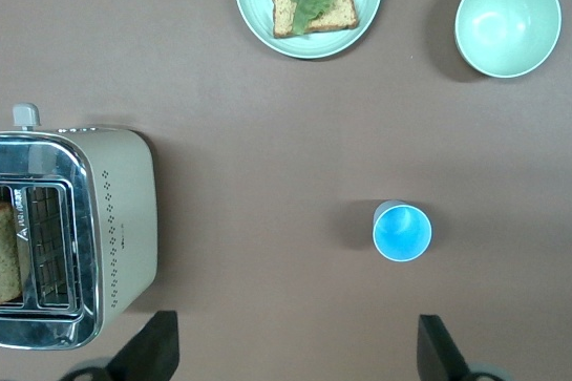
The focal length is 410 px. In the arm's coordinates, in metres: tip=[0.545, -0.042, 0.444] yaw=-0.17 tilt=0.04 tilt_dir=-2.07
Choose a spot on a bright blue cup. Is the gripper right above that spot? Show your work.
Bright blue cup: at (402, 231)
Going straight down, the gripper lands at: (321, 186)
Offset right in the image ≈ 0.117 m
Offset up in the image ≈ -0.065 m
Image right, in the arm's axes = (cos(yaw), sin(yaw)) = (cos(-0.17), sin(-0.17)) = (0.986, -0.169)
Image up, in the arm's axes = (-sin(yaw), cos(yaw)) = (0.169, 0.986)
Move = offset right × image right + offset up × image up = 0.117 × (0.986, -0.169) + (-0.065) × (0.169, 0.986) = (0.104, -0.084) m
Target = tip + move = (0.545, -0.042) + (0.104, -0.084) = (0.649, -0.126) m
Distance to move = √(0.104² + (-0.084)²) = 0.134 m
Lined up (within 0.02 m)? 0.134 ≥ 0.02, so no
